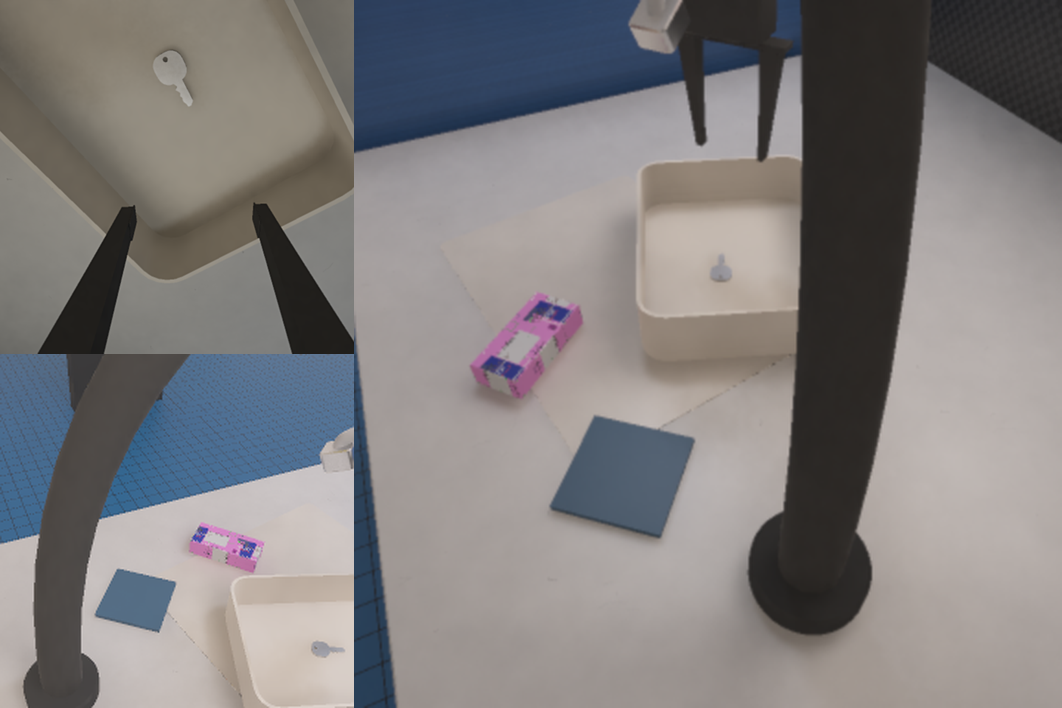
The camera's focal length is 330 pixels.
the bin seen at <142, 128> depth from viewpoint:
0.28 m.
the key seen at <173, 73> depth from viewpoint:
0.26 m.
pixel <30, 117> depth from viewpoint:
0.26 m.
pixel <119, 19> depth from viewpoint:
0.24 m.
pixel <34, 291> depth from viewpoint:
0.40 m.
